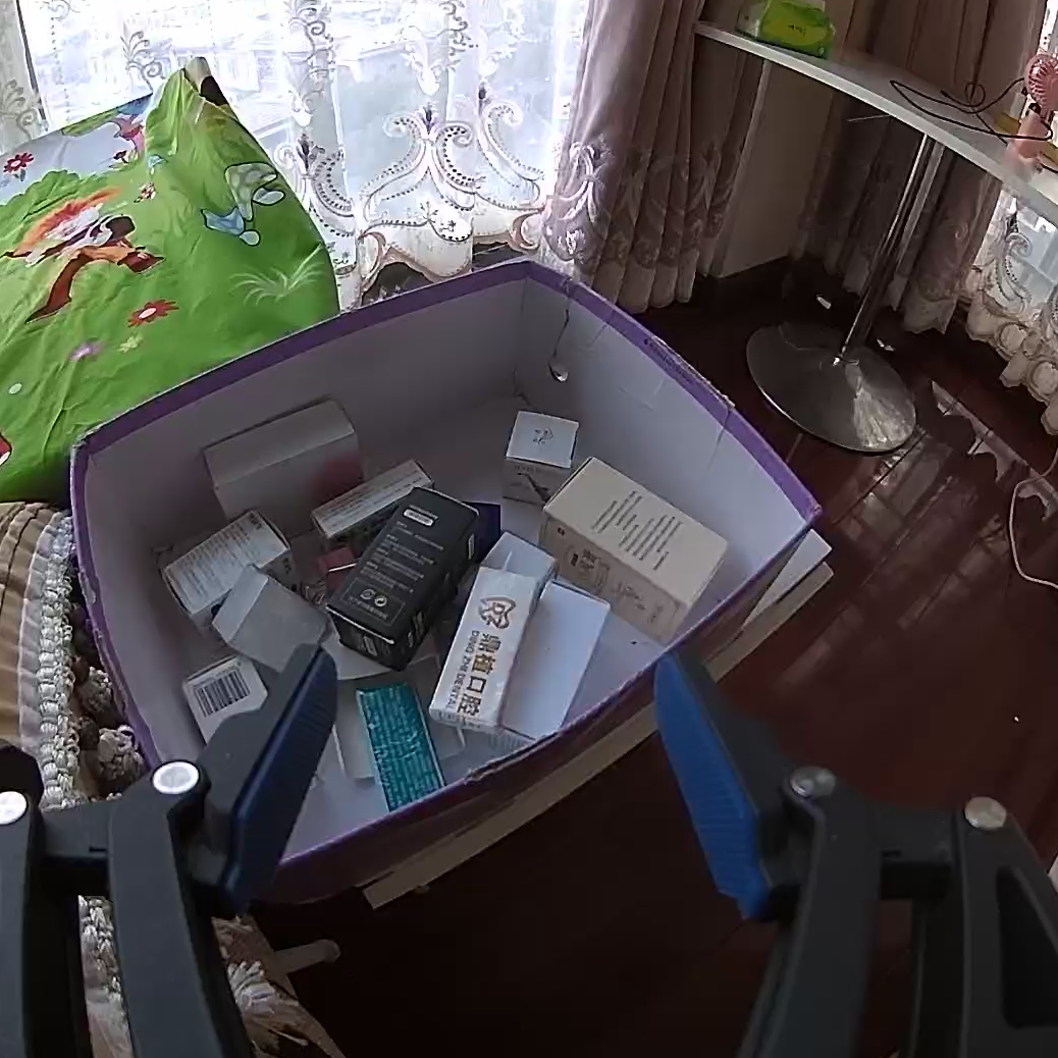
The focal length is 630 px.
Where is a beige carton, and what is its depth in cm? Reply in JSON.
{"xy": [631, 539], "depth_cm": 32.7}
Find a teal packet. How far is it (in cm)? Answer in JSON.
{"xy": [399, 743], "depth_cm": 27.3}
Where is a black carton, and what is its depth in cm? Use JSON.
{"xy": [402, 575], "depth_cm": 29.1}
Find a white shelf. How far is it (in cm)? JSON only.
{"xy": [845, 75], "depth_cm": 65.2}
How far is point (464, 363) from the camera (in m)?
0.415
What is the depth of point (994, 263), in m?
1.106
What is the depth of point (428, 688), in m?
0.307
